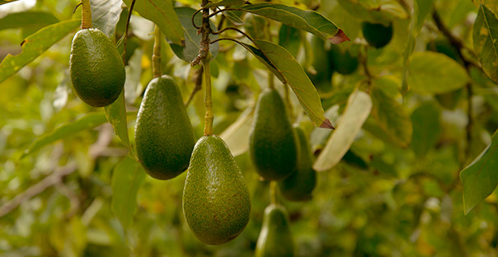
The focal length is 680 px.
- camera range gap the fruit stalk @ (157, 54) over the ripening avocado @ (215, 193) (cm): 12
- camera range gap the sunlit leaf @ (344, 131) over point (495, 163) (cm): 15
- camera range gap point (441, 87) over the green leaf @ (295, 81) (cm): 39
- camera range gap point (342, 64) over point (144, 120) (cm): 33
- distance the sunlit leaf @ (344, 131) to the green leaf @ (295, 81) (cm): 22
